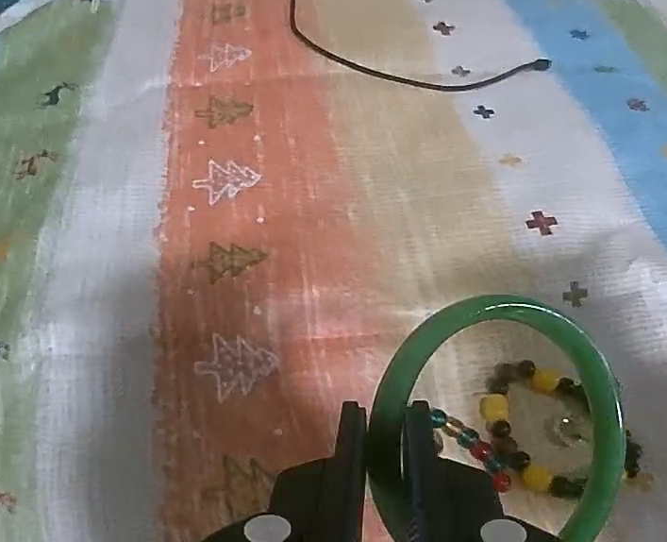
[INFO] distance camera to the spot at pixel (544, 470): 10.1 inches
[INFO] the spot at pixel (162, 246) → the spot at pixel (637, 151) length: 13.7 inches
[INFO] deeper of the spot at pixel (591, 251) and the spot at pixel (637, 151): the spot at pixel (637, 151)
